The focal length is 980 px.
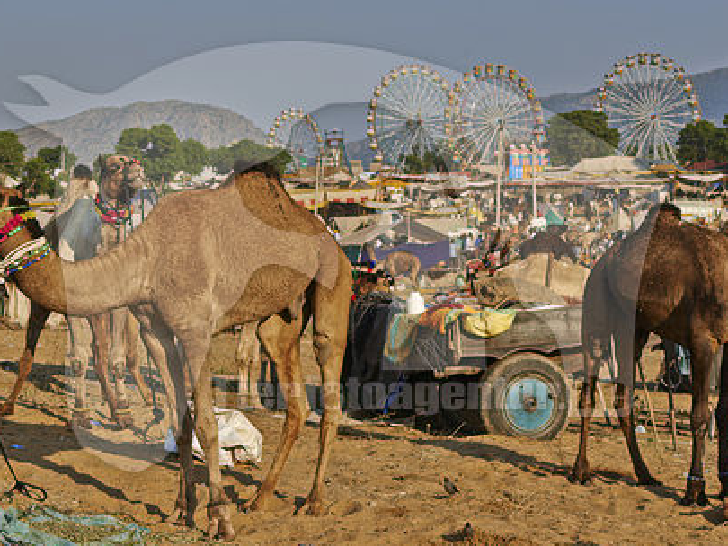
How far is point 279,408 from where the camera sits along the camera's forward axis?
1242 centimetres

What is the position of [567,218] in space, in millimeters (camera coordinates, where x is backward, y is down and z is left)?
(-46720, -2594, -9617)

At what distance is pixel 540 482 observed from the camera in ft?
29.8

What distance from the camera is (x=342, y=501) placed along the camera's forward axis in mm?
8132

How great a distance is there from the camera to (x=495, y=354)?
10694 millimetres

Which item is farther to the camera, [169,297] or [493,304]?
[493,304]

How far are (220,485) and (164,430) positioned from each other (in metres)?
3.95

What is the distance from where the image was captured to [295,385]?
27.8 ft

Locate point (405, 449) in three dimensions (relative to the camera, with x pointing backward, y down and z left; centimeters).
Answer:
(-1029, 186, -43)

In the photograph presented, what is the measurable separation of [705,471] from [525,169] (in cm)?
5936

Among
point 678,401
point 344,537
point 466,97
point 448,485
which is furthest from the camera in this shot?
point 466,97

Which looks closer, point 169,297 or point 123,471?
point 169,297

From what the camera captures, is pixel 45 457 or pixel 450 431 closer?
pixel 45 457

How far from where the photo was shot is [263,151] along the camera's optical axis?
9626mm

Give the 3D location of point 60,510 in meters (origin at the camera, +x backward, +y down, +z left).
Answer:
(-7.51, 1.84, 2.35)

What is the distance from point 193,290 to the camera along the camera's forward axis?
728cm

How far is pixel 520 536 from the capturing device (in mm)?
7056

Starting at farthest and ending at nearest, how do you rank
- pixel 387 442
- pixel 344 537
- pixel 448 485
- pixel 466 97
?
pixel 466 97, pixel 387 442, pixel 448 485, pixel 344 537

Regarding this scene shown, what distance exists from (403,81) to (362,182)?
363 inches

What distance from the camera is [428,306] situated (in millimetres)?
12478

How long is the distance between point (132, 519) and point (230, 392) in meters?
5.69

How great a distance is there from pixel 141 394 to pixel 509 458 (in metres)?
4.79

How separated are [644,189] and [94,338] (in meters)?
45.8
